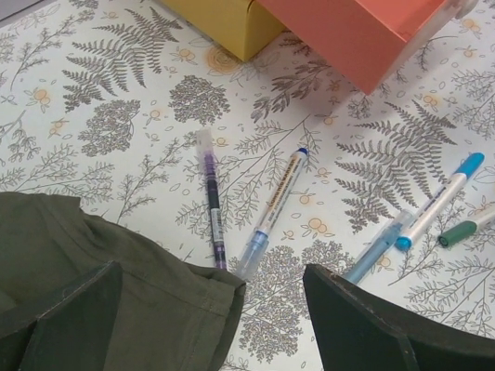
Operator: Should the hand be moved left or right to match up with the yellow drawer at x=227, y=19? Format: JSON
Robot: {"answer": "right"}
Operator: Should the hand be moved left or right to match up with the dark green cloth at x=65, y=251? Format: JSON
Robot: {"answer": "left"}
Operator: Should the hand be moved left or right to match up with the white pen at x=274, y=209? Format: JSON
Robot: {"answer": "right"}
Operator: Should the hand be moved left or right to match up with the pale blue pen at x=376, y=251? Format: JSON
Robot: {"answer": "right"}
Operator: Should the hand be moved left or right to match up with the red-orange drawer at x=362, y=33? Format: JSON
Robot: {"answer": "right"}
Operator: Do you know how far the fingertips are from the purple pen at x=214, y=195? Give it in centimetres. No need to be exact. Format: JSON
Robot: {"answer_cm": 18}
